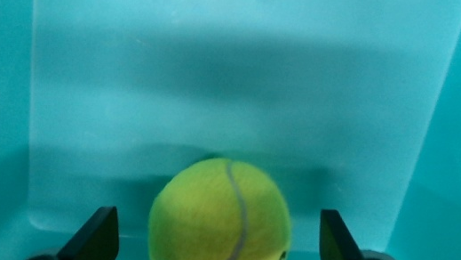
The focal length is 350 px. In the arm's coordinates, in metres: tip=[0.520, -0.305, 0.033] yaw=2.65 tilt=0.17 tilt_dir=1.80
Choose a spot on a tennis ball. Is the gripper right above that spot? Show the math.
Tennis ball: pixel (220, 229)
Going straight down, the gripper lands at: (222, 217)
Gap right in the picture ≈ -0.001 m
Gap up in the picture ≈ 0.002 m
Picture right, in the arm's axes = (cos(yaw), sin(yaw)) = (cos(2.65), sin(2.65)) = (-0.882, 0.472)
Picture up, in the arm's axes = (-sin(yaw), cos(yaw)) = (-0.472, -0.882)
Move = gap right · picture right + gap up · picture up = -0.001 · (-0.882, 0.472) + 0.002 · (-0.472, -0.882) = (0.000, -0.002) m
New position = tip + move = (0.520, -0.305) + (0.000, -0.002) = (0.520, -0.307) m
Length of the move = √(0.000² + (-0.002)²) = 0.002 m
Lined up (within 0.02 m)? 0.002 < 0.02, so yes
